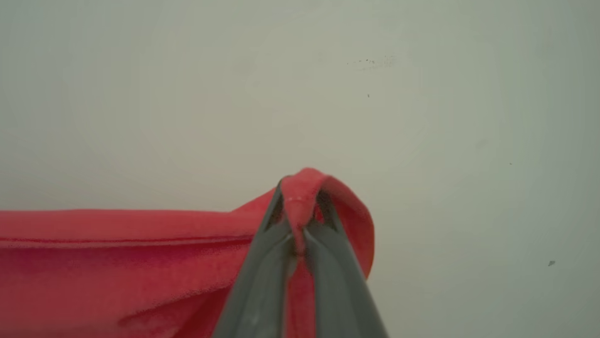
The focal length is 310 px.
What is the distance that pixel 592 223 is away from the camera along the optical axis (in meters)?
0.353

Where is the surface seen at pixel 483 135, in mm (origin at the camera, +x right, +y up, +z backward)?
(219, 40, -359)

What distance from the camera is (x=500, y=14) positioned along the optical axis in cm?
33.5

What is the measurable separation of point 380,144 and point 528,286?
0.255 meters

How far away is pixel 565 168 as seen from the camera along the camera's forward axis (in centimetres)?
35.0

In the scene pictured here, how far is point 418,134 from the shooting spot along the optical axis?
36.6cm

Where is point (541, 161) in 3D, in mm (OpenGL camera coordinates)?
(285, 8, -353)

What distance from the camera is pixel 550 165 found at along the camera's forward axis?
0.352 m

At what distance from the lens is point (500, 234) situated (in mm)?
371

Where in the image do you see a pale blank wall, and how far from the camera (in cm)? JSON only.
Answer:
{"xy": [349, 52], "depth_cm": 36.6}

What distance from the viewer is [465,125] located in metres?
0.360

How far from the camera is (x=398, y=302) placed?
1.158 feet

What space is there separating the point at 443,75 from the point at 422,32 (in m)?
0.056

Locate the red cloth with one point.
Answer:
(66, 278)

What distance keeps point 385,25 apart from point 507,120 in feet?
0.600

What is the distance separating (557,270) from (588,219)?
72 millimetres
